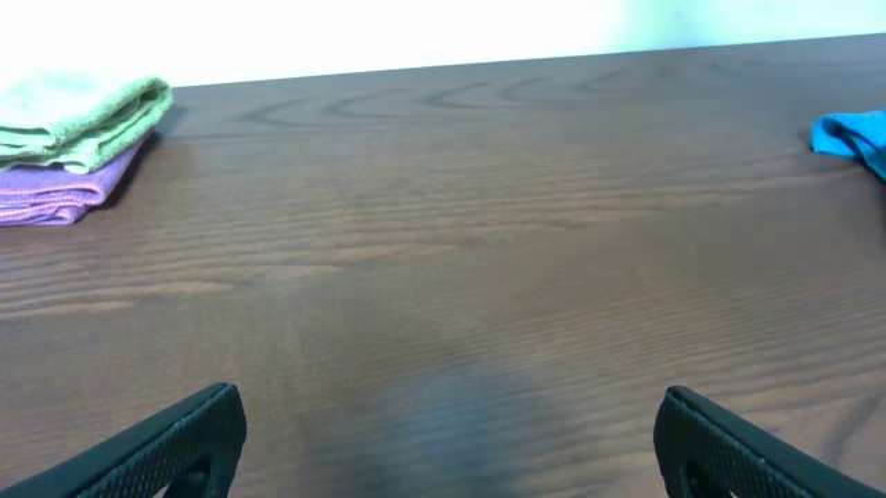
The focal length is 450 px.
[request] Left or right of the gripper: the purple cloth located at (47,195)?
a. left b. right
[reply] a
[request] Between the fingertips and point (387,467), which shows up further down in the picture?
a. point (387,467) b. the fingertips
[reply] a
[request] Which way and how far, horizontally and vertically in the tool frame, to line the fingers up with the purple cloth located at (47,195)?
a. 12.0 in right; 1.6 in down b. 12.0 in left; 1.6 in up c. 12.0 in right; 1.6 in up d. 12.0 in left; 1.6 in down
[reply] d
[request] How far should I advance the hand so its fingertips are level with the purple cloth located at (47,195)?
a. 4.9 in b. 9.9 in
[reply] b
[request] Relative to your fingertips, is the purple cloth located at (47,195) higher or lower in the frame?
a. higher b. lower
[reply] a
